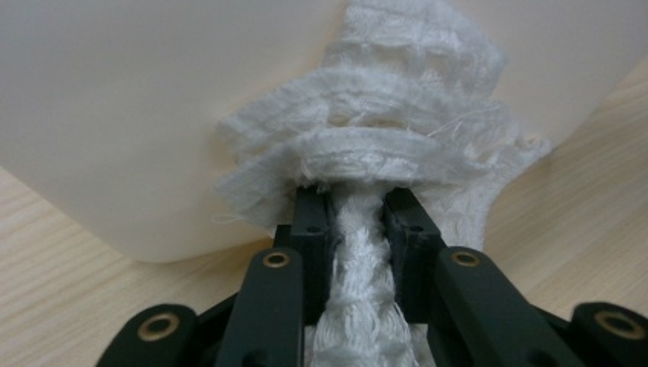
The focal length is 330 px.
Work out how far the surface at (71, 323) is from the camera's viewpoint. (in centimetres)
The surface at (71, 323) sits about 14.3 cm away.
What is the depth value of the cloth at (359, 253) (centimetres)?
About 8.3 cm from the camera.
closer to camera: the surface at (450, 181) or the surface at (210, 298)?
It's the surface at (450, 181).
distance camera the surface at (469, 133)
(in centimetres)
10.0 cm from the camera.
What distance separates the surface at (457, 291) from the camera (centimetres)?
6.1 cm or so.
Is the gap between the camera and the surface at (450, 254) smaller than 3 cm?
No
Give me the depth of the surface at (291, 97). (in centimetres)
About 8.8 cm from the camera.
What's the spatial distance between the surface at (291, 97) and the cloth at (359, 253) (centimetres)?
Looks like 4.4 cm.
